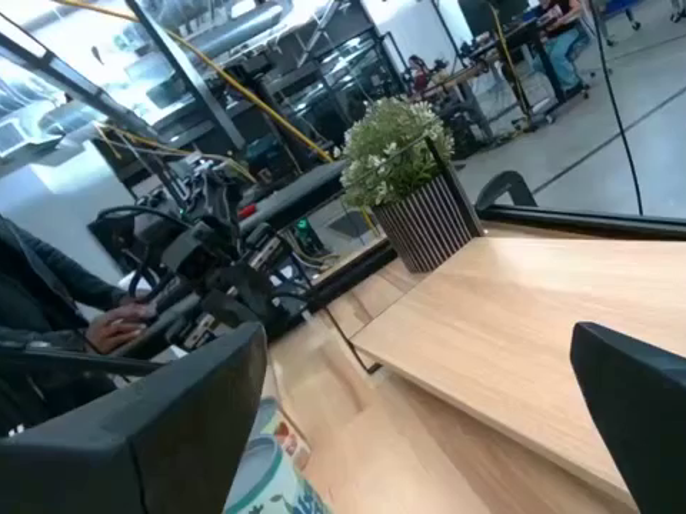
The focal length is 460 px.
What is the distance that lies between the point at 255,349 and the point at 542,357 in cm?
26.2

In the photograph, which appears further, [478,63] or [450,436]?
[478,63]

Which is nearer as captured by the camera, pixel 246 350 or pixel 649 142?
pixel 246 350

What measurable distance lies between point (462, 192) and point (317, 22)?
4.10 metres

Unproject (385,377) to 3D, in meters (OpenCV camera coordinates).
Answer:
(0.045, 0.127, 0.483)

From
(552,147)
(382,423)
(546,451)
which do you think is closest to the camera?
(546,451)

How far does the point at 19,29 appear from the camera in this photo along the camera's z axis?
8.666 ft

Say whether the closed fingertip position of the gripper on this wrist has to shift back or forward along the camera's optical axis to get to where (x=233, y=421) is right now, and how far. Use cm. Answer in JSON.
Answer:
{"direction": "back", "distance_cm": 1.9}

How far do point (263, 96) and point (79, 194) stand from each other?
3187mm

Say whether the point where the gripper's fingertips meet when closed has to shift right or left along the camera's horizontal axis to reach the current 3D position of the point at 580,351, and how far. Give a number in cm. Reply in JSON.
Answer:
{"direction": "right", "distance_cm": 3.4}

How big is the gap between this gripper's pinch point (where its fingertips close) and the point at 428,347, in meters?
0.30

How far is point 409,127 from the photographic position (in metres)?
0.62

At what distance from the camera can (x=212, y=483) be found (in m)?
0.08

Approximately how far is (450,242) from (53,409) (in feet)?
2.22

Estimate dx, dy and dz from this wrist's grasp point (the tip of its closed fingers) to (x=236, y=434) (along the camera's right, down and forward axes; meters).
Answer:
(-0.040, 0.015, -0.017)

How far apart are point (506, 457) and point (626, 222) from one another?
28.7cm

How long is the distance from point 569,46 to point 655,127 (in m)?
1.41

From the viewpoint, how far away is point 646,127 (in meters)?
3.07

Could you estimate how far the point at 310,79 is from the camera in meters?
4.08

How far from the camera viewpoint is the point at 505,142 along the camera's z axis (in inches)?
170.63

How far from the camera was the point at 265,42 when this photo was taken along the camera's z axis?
13.774ft

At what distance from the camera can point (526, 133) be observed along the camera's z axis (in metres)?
4.23

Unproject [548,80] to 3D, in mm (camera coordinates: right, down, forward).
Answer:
(1920, -1651, 4171)

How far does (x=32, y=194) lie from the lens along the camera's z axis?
401.6 cm

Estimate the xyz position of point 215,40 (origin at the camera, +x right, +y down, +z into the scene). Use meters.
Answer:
(-1.106, -1.894, 4.154)

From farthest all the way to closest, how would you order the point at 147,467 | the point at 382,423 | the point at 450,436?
the point at 382,423
the point at 450,436
the point at 147,467

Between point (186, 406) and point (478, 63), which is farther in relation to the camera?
point (478, 63)
